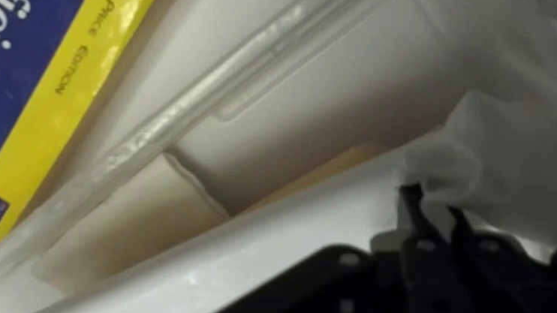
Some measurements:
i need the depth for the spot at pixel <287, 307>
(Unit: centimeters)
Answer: 10.4 centimeters.
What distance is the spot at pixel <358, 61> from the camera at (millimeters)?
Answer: 275 millimeters.
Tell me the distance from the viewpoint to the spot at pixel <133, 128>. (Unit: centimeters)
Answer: 30.0 centimeters.
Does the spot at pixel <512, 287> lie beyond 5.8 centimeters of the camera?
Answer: Yes.
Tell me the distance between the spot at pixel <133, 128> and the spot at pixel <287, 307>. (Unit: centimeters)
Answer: 21.6 centimeters.
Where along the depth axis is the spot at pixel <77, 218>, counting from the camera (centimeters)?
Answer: 32.2 centimeters.
